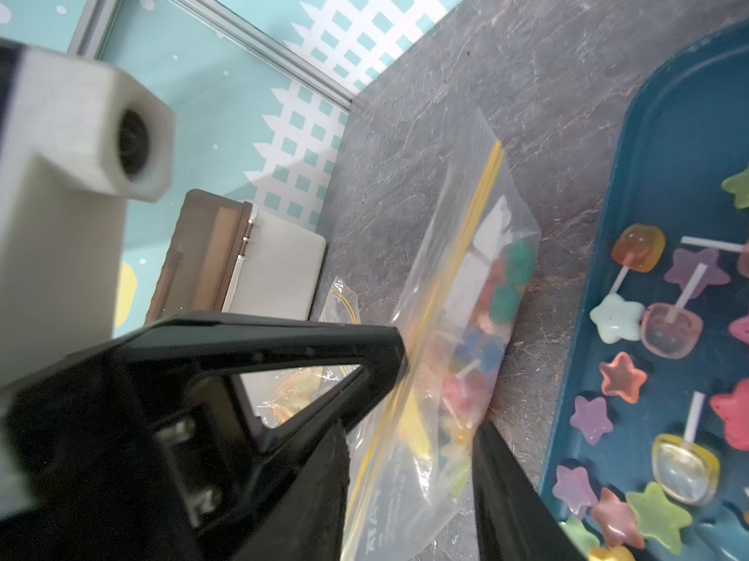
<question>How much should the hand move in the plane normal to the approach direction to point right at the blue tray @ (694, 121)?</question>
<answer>It's 15.1 centimetres right and 8.0 centimetres up in the gripper's frame.</answer>
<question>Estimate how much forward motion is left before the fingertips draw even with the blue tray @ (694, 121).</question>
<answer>12.1 centimetres more.</answer>
